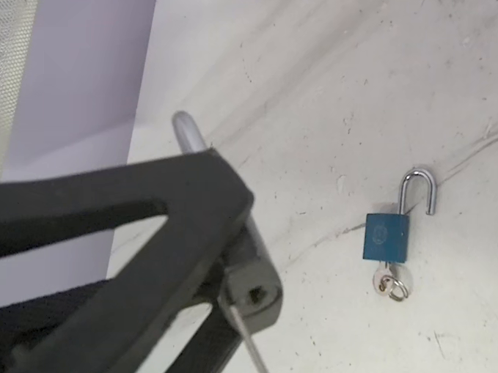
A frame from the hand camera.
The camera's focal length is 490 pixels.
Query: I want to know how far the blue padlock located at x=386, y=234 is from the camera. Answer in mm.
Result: Approximately 265mm.
